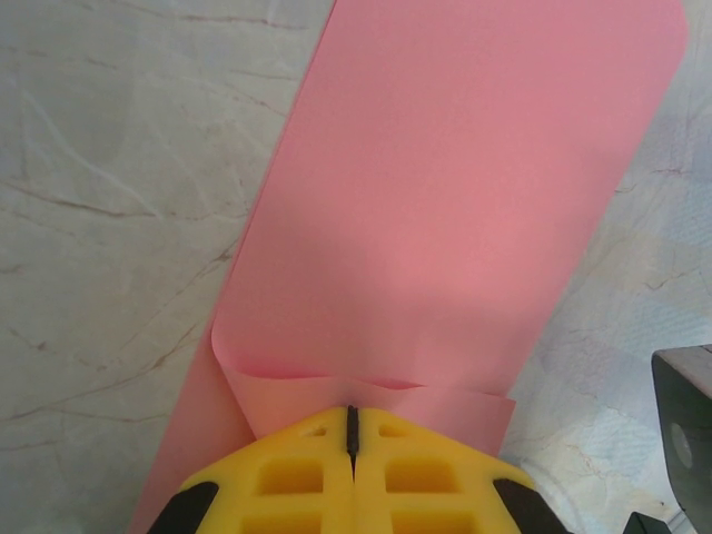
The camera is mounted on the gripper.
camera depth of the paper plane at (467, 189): 9.2 centimeters
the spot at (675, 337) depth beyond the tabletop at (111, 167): 17.8 centimeters
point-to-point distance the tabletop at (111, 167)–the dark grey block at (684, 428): 12.2 centimeters
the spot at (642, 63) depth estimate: 12.0 centimeters
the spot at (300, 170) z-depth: 6.8 centimeters
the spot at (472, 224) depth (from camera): 9.7 centimeters
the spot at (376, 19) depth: 6.8 centimeters
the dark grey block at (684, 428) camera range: 9.6 centimeters
